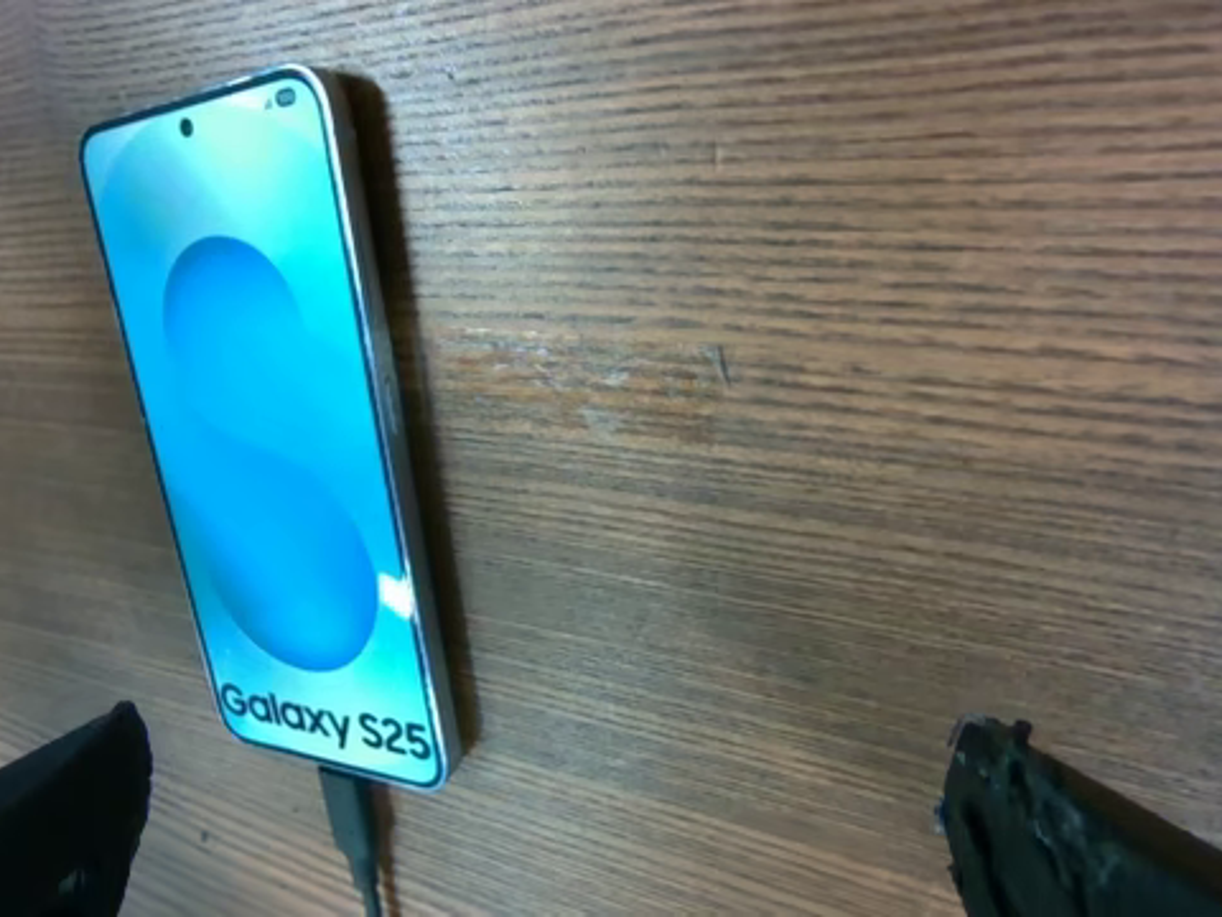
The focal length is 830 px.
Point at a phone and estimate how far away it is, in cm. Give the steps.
Pixel: (276, 419)
Edges: (202, 92), (365, 775)
Size in pixels = sqrt((365 - 202)^2 + (775 - 92)^2) = 702 px
Physical size: about 14.4 cm
Depth = focal length * physical size / size in pixels = 830 * 14.4 / 702 = 17.0 cm
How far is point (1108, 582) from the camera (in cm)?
11.7
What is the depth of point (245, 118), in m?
0.146
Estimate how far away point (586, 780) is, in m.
0.169
